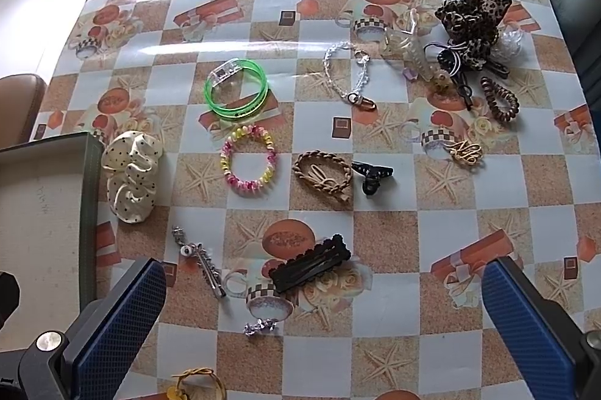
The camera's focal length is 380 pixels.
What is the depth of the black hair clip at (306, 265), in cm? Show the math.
Actual span ≈ 7.8 cm
Endpoints: (274, 284), (344, 245)
Span in pixels = √((344 − 274)² + (284 − 245)²) = 80 px
Distance from the camera = focal length × actual span ÷ span in pixels = 380 × 7.8 ÷ 80 = 37.0 cm
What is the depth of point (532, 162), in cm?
39.0
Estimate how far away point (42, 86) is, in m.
0.643
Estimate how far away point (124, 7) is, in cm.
50.3
